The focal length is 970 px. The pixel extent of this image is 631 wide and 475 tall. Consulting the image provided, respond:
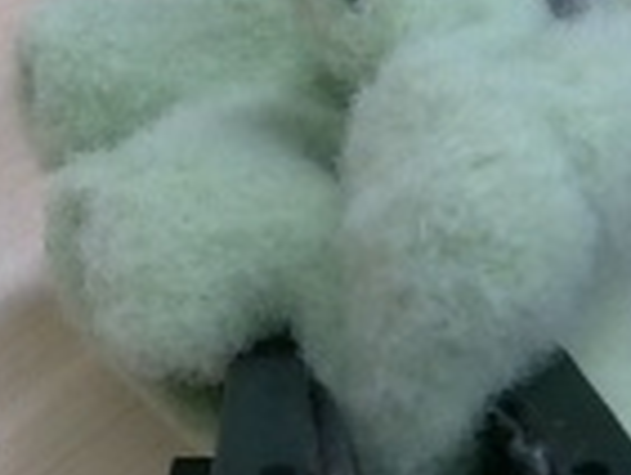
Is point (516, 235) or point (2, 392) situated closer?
point (516, 235)

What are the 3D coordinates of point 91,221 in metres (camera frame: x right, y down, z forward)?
(-0.023, -0.001, 0.100)

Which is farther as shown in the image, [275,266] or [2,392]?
[2,392]

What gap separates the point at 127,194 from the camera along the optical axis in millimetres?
98

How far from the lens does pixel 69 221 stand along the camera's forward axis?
0.104 m

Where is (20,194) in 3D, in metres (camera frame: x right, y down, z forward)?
(-0.045, -0.006, 0.151)

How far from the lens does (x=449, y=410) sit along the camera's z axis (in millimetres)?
86

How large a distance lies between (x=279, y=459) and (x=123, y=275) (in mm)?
27

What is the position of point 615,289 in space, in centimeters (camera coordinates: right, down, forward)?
(2.8, 0.5, 9.1)

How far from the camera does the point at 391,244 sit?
0.083 meters

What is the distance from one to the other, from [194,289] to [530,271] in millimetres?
31

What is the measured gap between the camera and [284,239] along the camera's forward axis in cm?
9.2

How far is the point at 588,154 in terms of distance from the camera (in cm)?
8.2

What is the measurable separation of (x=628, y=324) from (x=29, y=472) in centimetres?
8.1

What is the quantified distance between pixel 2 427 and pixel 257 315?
56 millimetres

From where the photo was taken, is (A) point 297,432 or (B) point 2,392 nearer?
(A) point 297,432

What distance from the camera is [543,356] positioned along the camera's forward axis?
8.8 cm

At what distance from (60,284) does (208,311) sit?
0.076 feet

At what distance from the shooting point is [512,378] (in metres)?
0.087

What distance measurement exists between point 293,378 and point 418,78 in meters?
0.029

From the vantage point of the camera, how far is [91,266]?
0.321ft
